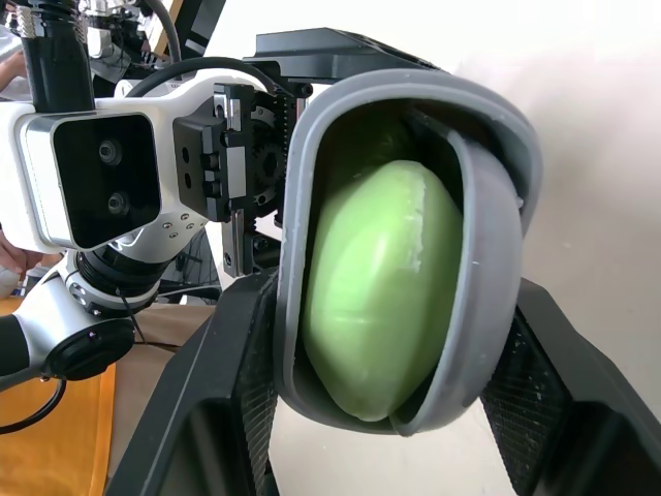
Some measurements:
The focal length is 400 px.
<question>Jaw opening for the green soap bar? In mm, please.</question>
<answer>23 mm</answer>
<question>Camera-to-grey lid range? In mm, please.</question>
<answer>59 mm</answer>
<question>How far into the scene is the green soap bar, counting from the camera? In mm, please.</question>
<answer>60 mm</answer>
<question>What is the distance between the green soap bar seen at (386, 253) and the grey lid seen at (490, 271), measured point to point? In mm, please.</question>
<answer>15 mm</answer>
<question>Measure longest side of the green soap bar. In mm, please.</question>
<answer>45 mm</answer>
